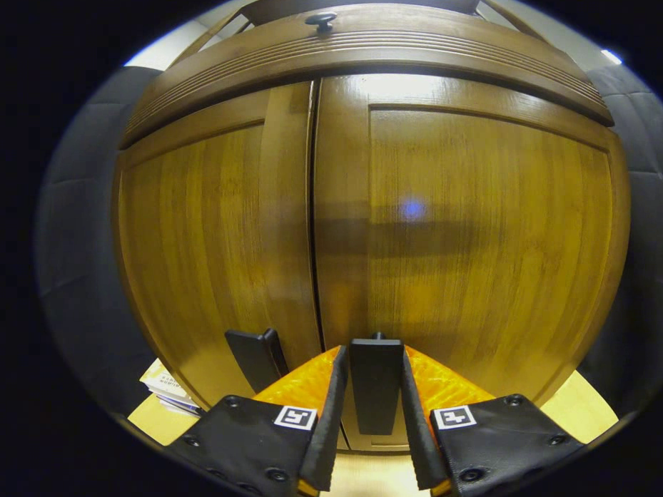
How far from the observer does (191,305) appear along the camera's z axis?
178 mm

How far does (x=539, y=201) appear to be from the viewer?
9.7cm

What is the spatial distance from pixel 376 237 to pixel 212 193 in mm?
122

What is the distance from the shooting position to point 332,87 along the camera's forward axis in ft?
0.37

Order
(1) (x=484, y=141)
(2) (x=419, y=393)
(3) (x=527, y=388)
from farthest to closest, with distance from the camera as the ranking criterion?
(3) (x=527, y=388) → (1) (x=484, y=141) → (2) (x=419, y=393)

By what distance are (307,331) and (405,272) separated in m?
0.08

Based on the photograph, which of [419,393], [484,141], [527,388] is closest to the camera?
[419,393]

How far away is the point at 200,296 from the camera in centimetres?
17.1

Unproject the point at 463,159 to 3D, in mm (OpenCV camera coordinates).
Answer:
(73, -60, 106)

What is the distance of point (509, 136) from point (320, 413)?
19.7cm

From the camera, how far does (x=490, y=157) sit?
0.329ft

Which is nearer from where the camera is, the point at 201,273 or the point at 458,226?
the point at 458,226

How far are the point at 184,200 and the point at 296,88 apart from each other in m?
0.13

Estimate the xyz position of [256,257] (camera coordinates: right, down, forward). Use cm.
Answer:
(-5.1, 0.6, 14.9)

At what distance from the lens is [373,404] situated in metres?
0.13

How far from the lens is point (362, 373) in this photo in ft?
0.41

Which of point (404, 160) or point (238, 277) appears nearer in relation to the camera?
point (404, 160)

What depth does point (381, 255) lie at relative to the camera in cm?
13.1

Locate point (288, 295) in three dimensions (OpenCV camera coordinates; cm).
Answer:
(-3.0, 3.6, 14.9)

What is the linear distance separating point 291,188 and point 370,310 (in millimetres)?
100

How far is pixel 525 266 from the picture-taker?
0.11 meters

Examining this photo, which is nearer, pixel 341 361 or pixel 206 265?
pixel 341 361

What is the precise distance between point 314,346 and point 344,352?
0.03m
